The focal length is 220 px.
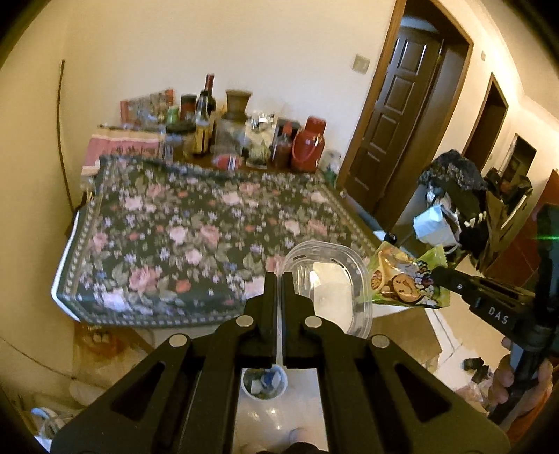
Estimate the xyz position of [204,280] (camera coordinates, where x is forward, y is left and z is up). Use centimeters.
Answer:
(34.7, 13.0, -9.6)

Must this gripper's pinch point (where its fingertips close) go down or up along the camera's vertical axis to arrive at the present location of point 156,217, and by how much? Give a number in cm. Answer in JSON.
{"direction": "up", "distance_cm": 5.3}

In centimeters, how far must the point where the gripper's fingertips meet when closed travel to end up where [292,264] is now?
1.8

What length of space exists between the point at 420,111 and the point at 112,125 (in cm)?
202.1

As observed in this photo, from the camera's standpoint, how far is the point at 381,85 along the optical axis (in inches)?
33.62

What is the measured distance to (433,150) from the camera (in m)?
1.282

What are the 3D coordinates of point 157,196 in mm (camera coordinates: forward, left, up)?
(475, 308, 73)

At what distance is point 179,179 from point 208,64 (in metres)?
0.512

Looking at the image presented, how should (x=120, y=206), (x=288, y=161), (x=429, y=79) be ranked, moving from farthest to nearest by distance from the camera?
(x=429, y=79), (x=288, y=161), (x=120, y=206)

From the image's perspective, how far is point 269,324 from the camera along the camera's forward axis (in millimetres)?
82

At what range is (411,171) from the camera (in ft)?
4.979

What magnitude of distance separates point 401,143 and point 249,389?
1971 millimetres

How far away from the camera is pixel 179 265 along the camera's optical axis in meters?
0.355

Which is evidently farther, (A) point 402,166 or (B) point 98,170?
(A) point 402,166

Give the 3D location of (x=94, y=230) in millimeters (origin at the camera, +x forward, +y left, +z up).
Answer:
(344, 409, -13)

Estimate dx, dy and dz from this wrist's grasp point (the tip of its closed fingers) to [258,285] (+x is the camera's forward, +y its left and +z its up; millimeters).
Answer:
(236, 37, -71)

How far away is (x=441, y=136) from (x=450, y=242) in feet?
2.654

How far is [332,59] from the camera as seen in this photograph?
73.7 centimetres

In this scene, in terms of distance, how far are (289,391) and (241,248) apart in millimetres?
805

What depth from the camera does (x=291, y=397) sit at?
2.438 ft

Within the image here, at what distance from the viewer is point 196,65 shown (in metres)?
0.622

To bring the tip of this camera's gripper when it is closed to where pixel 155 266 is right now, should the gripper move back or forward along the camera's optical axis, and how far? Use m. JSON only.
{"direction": "forward", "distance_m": 0.207}

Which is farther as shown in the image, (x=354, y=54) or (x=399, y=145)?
(x=399, y=145)

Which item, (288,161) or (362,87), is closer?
(288,161)

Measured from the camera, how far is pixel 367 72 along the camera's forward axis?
80.5 centimetres

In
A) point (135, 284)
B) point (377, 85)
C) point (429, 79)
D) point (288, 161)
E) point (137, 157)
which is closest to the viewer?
point (135, 284)

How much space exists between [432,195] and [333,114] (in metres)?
1.019
